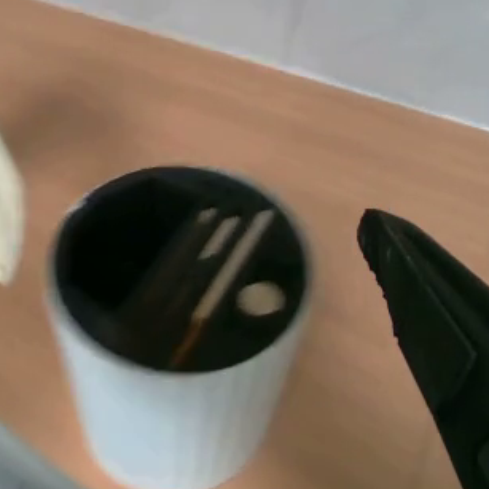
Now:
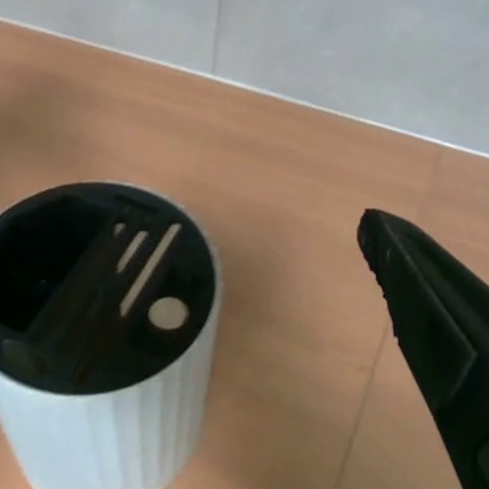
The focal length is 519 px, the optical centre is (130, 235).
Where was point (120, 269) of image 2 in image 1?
[206, 255]
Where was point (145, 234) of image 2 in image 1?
[237, 220]
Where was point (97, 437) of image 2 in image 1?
[183, 418]
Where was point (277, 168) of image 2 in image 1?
[348, 162]
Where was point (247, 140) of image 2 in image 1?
[317, 133]
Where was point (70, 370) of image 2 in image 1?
[163, 349]
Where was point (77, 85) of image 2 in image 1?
[142, 73]
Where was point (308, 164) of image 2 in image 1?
[380, 159]
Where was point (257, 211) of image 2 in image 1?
[327, 204]
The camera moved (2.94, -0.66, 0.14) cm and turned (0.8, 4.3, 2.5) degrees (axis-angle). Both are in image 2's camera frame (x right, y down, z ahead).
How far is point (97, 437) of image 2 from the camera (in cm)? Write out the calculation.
Match in image 1: (183, 418)
Lens distortion: small
Without the rotation = (183, 418) rotated by (-0.8, -4.3, -2.5) degrees = (152, 424)
Shift in x = 152 - 97 = 55 px
Pixels from centre = 152 - 130 = 22 px
Depth = (focal length * move right - pixels from centre * move ahead) / shift = (519 * 2.94 - 22 * 0.14) / 55 = (1525.86 - 3.08) / 55 = 1522.78 / 55 = 27.7 cm
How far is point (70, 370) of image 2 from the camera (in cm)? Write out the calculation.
Match in image 1: (163, 349)
Lens distortion: small
Without the rotation = (163, 349) rotated by (-0.8, -4.3, -2.5) degrees = (129, 356)
Shift in x = 129 - 70 = 59 px
Pixels from centre = 129 - 130 = -1 px
Depth = (focal length * move right - pixels from centre * move ahead) / shift = (519 * 2.94 - (-1) * 0.14) / 59 = (1525.86 - (-0.14)) / 59 = 1526 / 59 = 25.9 cm
